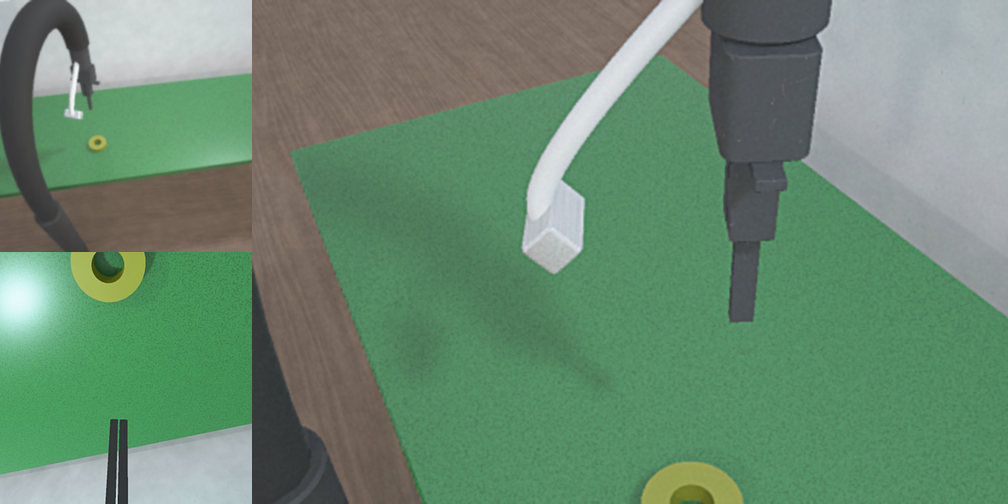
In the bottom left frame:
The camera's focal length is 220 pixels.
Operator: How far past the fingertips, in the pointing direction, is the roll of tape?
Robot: 16.3 centimetres.
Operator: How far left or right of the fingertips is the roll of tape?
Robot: Left by 1.6 centimetres.
